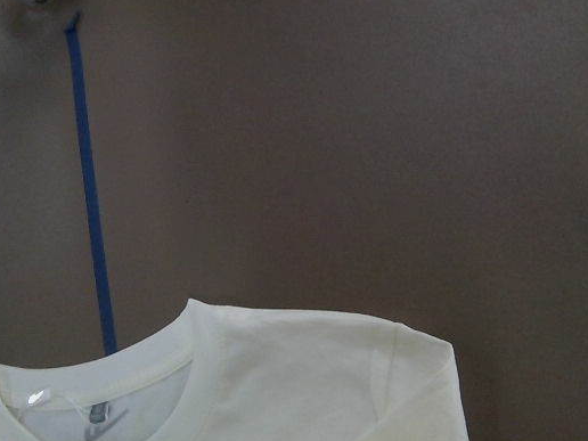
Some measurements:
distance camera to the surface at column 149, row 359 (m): 0.35
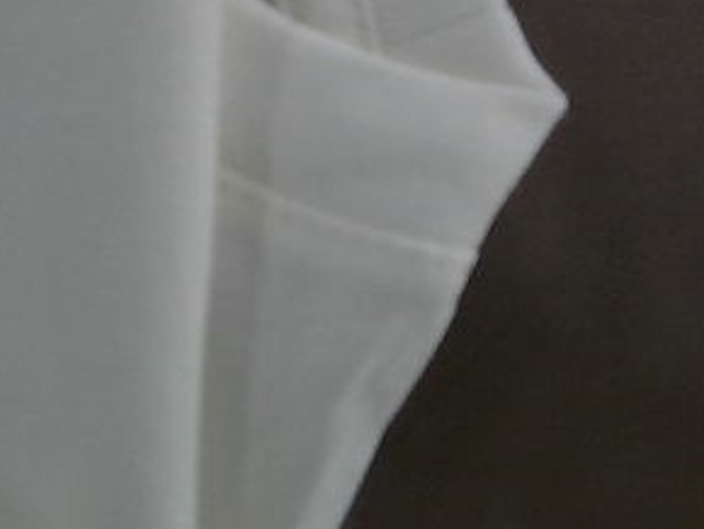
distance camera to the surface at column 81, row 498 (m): 0.14
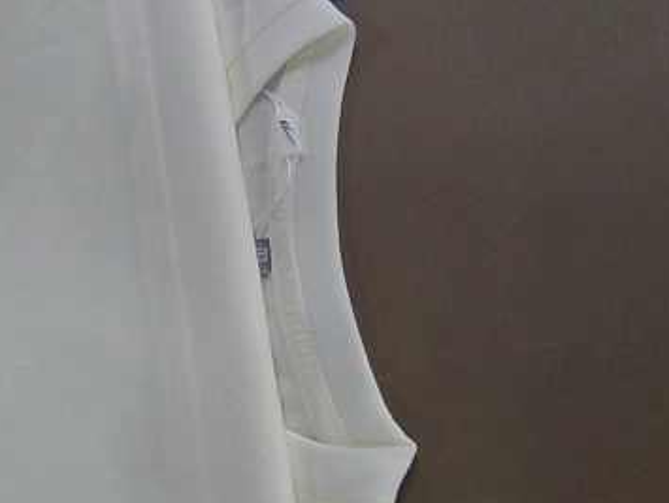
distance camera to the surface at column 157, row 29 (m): 0.39
